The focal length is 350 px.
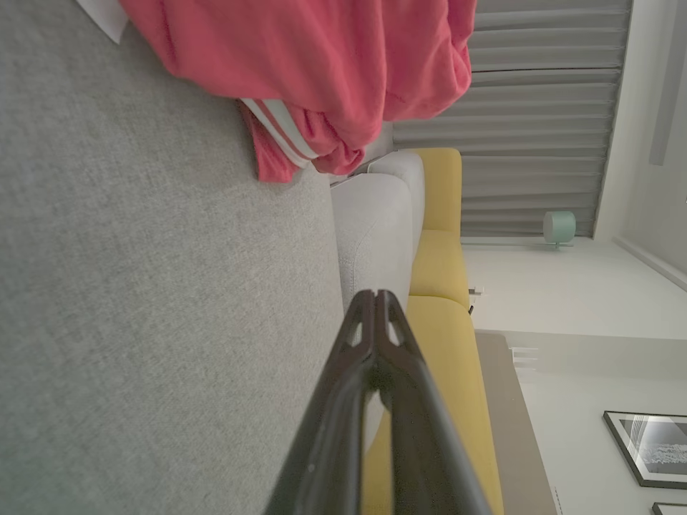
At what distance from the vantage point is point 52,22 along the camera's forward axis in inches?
4.20

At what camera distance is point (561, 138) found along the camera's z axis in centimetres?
318.9

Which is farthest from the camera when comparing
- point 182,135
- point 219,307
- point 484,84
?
point 484,84

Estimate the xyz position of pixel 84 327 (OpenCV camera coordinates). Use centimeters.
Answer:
(-8.3, 2.3, 11.6)

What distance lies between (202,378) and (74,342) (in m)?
0.064

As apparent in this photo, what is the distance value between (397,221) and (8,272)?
1041mm

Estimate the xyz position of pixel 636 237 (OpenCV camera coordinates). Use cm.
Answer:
(275.1, -19.2, 303.5)

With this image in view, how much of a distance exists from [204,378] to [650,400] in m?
2.371

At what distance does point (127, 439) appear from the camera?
0.425 ft

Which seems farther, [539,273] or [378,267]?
[539,273]

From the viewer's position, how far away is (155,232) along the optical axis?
143mm

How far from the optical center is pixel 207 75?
13.0 cm

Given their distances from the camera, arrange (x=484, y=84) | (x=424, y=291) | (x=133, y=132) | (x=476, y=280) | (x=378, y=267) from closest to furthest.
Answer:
(x=133, y=132) → (x=378, y=267) → (x=424, y=291) → (x=476, y=280) → (x=484, y=84)

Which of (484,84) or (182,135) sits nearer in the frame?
(182,135)

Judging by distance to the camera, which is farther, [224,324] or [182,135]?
[224,324]

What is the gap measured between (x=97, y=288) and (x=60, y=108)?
56 mm

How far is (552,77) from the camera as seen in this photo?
9.974 feet

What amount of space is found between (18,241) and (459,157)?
124.34 inches

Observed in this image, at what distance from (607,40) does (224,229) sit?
4.016 m

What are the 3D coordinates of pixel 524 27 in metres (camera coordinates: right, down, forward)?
(1.578, -2.021, 2.970)

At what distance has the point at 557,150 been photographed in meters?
3.230

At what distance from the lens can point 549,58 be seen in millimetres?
3000

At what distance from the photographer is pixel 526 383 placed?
73.95 inches
